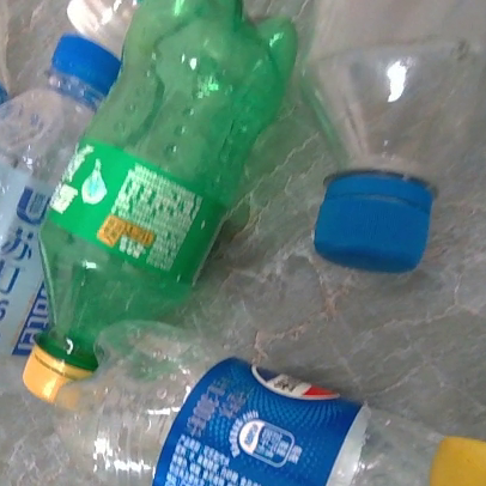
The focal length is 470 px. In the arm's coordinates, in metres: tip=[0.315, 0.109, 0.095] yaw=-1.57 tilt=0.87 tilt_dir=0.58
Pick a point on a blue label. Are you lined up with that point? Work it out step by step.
Blue label: pixel (262, 461)
Spot straight below the gripper: (255, 447)
Error right in the picture ≈ 0.001 m
Error up in the picture ≈ -0.003 m
Picture right, in the arm's axes = (cos(yaw), sin(yaw)) = (cos(-1.57), sin(-1.57)) = (0.001, -1.000)
Picture up, in the arm's axes = (-sin(yaw), cos(yaw)) = (1.000, 0.001)
Move = error right × picture right + error up × picture up = 0.001 × (0.001, -1.000) + (-0.003) × (1.000, 0.001) = (-0.003, -0.001) m
Target = tip + move = (0.315, 0.109) + (-0.003, -0.001) = (0.312, 0.108) m
Length of the move = √((-0.003)² + (-0.001)²) = 0.003 m
Lined up (within 0.02 m)? 0.003 < 0.02, so yes
